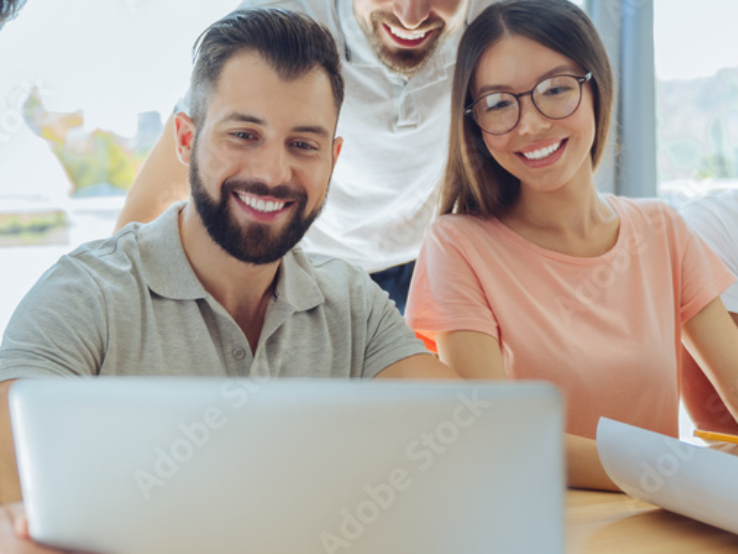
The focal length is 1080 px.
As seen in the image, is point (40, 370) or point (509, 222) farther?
point (509, 222)

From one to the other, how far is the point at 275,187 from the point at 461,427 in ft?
2.54

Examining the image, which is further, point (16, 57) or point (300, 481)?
point (16, 57)

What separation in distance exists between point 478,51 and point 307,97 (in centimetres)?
41

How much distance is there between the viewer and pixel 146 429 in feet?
2.19

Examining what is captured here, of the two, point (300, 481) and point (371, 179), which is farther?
point (371, 179)

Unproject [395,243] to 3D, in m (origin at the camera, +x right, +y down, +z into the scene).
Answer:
(0.05, -0.07, 2.26)

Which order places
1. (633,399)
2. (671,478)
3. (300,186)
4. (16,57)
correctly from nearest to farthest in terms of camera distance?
(671,478) → (300,186) → (633,399) → (16,57)

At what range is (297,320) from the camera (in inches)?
56.0

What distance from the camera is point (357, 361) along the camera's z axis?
144 cm

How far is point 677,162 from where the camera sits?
4143 millimetres

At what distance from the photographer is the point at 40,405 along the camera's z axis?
2.20 feet

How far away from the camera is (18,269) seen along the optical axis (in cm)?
304

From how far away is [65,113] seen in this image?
3002 millimetres

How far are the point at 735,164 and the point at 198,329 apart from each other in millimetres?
3414

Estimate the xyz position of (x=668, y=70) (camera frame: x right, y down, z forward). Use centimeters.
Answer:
(110, -76, 403)

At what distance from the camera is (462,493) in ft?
2.23

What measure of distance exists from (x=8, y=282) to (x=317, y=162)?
1.88 meters

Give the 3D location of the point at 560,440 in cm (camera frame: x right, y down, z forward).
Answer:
(12, 10, 68)

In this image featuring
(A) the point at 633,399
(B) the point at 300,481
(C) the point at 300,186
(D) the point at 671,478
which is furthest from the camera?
(A) the point at 633,399

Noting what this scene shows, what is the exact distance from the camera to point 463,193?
180 centimetres

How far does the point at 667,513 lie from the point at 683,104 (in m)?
3.11

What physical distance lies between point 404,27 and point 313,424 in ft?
4.59
